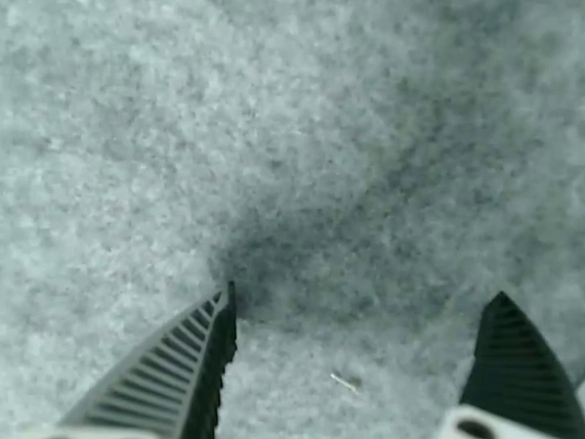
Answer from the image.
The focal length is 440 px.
- Give me the direct distance from the spot at (x=104, y=229) to the spot at (x=232, y=393). Answer in inches.
- Approximately 2.1in.
- Please report the distance between the lens and the spot at (x=229, y=214). Answer in inches.
- Approximately 3.9in.
- If you stretched a string from the spot at (x=229, y=214) straight to the spot at (x=345, y=323), how long would it be? Answer in inches.
- Approximately 1.6in.
- Camera distance of the spot at (x=414, y=261)? Answer in inches.
- Approximately 4.2in.
- Need the farther of the spot at (x=401, y=131) and the spot at (x=232, y=393) from the camera.
- The spot at (x=232, y=393).
